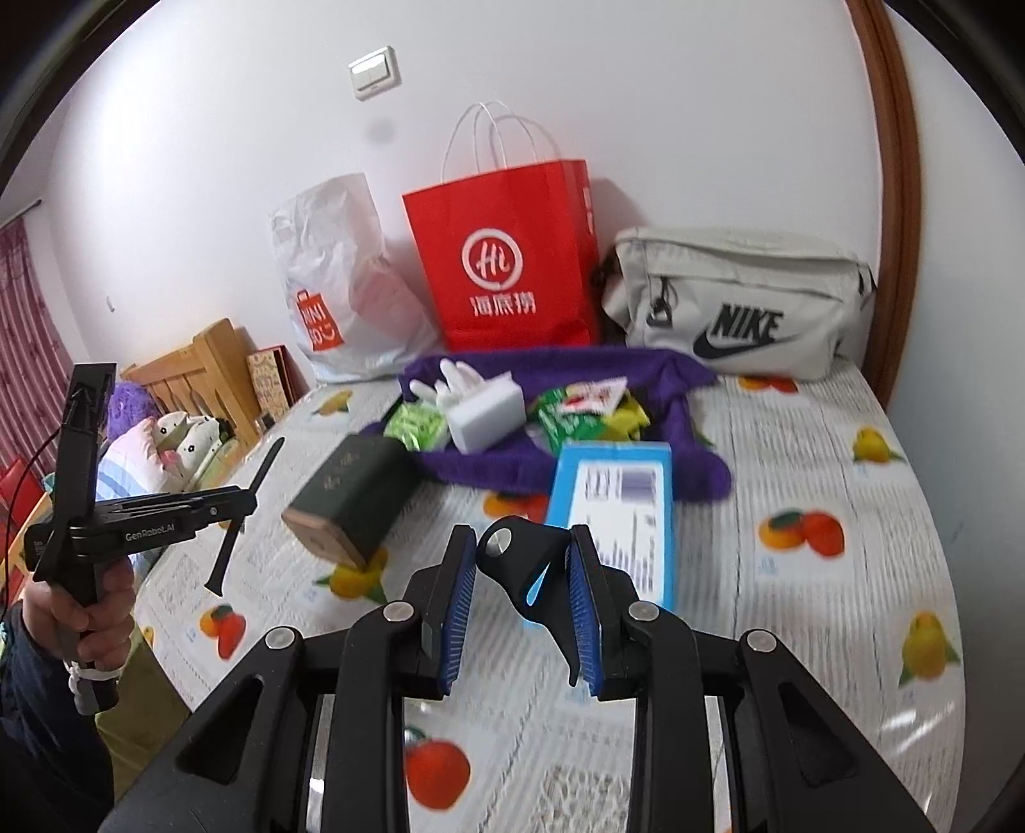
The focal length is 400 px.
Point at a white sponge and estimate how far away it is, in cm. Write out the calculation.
Position in the image: (492, 412)
Edge pixels: (451, 437), (522, 392)
Size in the image = √((522 - 451)² + (437 - 392)²) = 84 px
True size ≈ 8.7 cm
Distance from the camera = focal length × true size / size in the image = 400 × 8.7 / 84 = 41.4 cm
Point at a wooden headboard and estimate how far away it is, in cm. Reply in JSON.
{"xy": [204, 377], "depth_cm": 93.1}
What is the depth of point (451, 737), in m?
0.201
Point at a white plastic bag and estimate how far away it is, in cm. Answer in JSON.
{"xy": [360, 325], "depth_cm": 52.0}
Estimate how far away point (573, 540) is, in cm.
11.1
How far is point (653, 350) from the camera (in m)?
0.459
